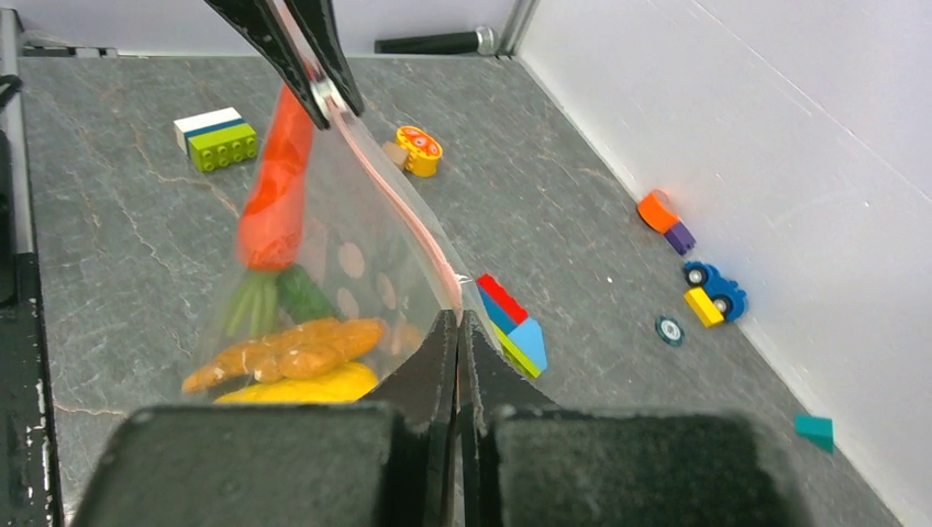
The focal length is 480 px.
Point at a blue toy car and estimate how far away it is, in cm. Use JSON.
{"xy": [723, 290], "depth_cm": 61.9}
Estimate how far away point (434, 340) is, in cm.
11.3
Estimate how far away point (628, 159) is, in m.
0.75
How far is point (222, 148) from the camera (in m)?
0.49
